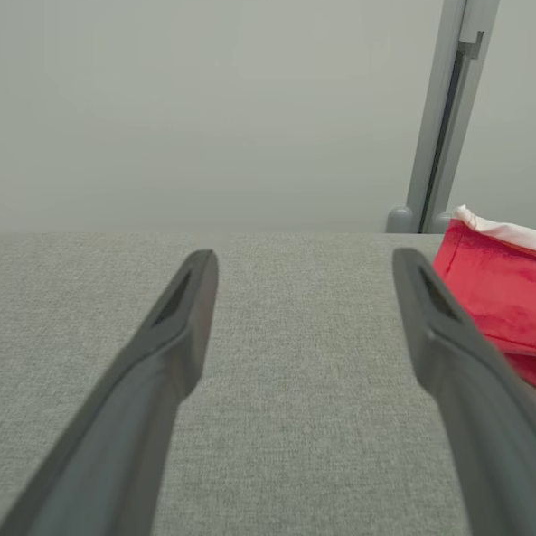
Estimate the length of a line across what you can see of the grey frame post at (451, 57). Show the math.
Actual span ≈ 6.5 cm
Endpoints: (434, 53), (481, 64)
Span in the image = √((481 - 434)² + (64 - 53)²) = 48 px
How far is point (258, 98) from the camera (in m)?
0.617
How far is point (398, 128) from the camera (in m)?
0.649
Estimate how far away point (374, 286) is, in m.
0.310
